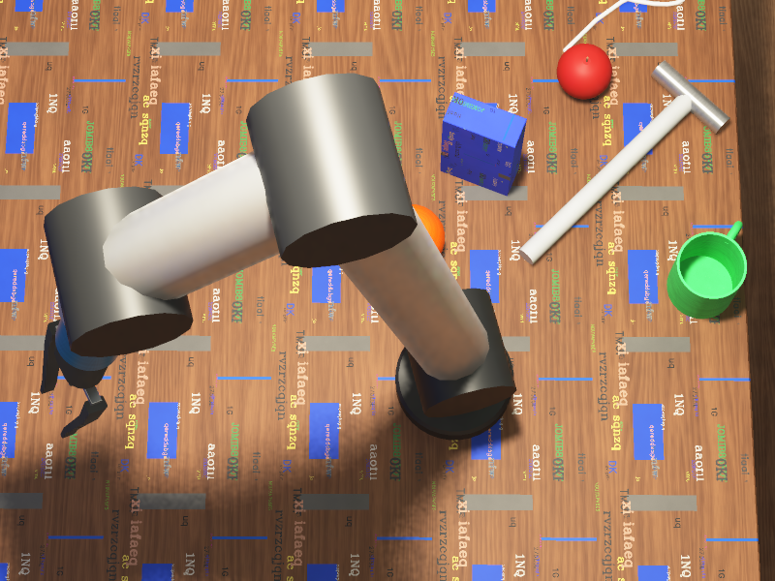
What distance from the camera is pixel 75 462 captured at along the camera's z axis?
220.1cm

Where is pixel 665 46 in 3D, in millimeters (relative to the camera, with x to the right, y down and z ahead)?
(351, -308, 2343)

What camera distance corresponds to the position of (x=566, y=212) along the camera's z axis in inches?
88.79

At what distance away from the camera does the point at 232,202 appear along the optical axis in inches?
56.72

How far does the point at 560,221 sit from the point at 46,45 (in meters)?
0.69

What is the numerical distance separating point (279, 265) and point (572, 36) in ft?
1.56

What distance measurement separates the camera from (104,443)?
220.7cm

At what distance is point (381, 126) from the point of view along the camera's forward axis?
1405 mm

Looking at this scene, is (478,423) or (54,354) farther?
(478,423)

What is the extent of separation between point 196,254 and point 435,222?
0.76 metres

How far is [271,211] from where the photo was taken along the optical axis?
140.7 cm

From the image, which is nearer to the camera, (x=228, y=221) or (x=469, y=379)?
(x=228, y=221)

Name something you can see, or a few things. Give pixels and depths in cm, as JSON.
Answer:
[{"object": "hammer", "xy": [630, 156], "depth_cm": 227.5}, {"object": "box", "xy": [481, 143], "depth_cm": 215.5}]

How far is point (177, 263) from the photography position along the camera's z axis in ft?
4.92

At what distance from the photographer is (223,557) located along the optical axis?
216.7 centimetres

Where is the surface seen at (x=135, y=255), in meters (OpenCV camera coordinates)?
(-0.207, -0.029, 1.522)

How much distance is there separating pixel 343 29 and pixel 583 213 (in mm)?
390
